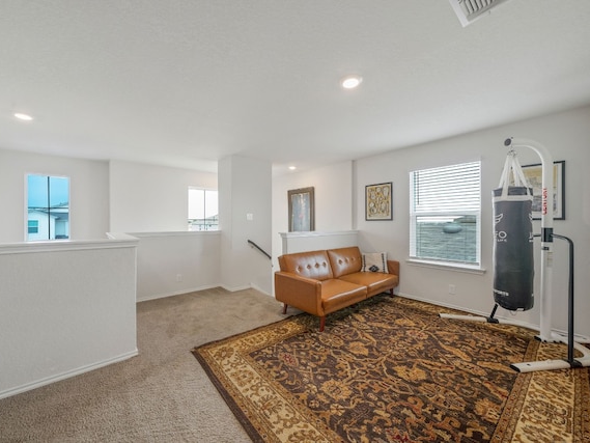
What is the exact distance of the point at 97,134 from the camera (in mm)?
3268

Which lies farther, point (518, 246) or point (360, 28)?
point (518, 246)

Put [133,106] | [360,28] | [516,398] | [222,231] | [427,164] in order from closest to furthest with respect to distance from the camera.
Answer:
1. [360,28]
2. [516,398]
3. [133,106]
4. [427,164]
5. [222,231]

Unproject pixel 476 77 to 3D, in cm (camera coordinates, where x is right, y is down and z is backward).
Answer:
(152, -121, -213)

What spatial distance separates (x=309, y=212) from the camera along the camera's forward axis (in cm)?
583

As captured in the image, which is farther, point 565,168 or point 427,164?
point 427,164

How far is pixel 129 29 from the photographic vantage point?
4.79 feet

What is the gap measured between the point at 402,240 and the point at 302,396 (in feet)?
10.4

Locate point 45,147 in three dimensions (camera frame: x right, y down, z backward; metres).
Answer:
(-4.19, -1.23, -3.86)

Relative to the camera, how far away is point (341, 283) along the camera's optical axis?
11.5 ft

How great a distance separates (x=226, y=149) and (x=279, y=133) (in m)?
1.16

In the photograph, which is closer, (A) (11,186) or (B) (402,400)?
(B) (402,400)

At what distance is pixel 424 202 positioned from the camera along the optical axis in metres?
4.06

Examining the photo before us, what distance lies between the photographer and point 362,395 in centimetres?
185

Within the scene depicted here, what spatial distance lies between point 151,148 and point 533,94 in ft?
16.2

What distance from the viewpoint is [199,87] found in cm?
214

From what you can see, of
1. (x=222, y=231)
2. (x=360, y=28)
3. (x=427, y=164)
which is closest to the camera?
(x=360, y=28)

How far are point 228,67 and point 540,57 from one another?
234 centimetres

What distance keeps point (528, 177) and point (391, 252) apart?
2.03 metres

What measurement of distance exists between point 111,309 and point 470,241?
4.48 meters

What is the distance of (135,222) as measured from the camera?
500 cm

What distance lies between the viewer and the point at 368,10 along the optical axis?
1408 mm

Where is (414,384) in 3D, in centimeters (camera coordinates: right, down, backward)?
(94, 130, -199)
